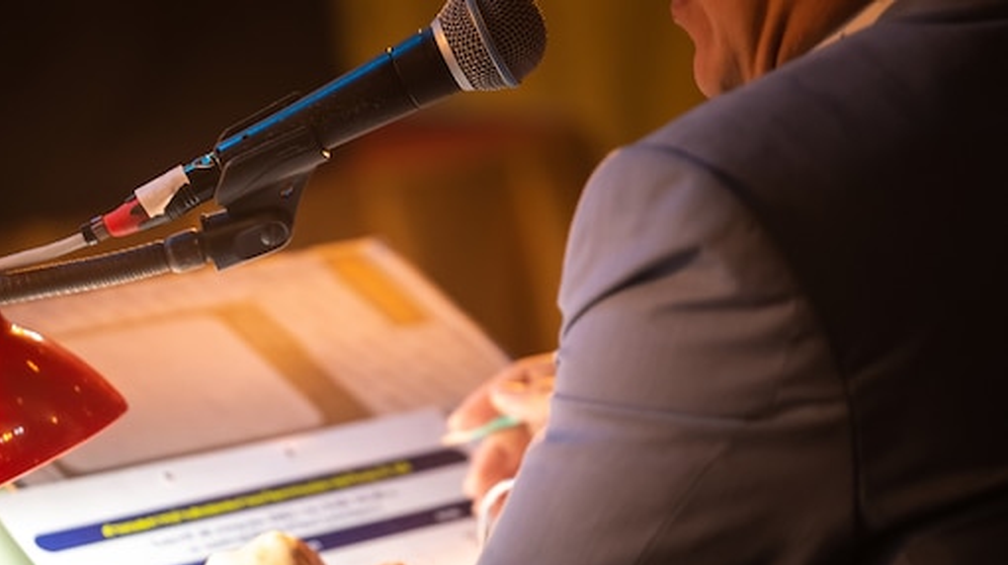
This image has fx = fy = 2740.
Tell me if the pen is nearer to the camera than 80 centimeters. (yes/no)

No

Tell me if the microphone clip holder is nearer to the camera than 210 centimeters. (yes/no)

Yes

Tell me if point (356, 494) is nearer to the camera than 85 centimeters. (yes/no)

No

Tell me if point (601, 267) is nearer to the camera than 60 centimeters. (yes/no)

No

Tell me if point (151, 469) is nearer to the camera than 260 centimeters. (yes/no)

Yes

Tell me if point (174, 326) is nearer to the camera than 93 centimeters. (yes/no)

No

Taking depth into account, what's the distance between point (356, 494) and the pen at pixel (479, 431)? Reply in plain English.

approx 9 centimeters

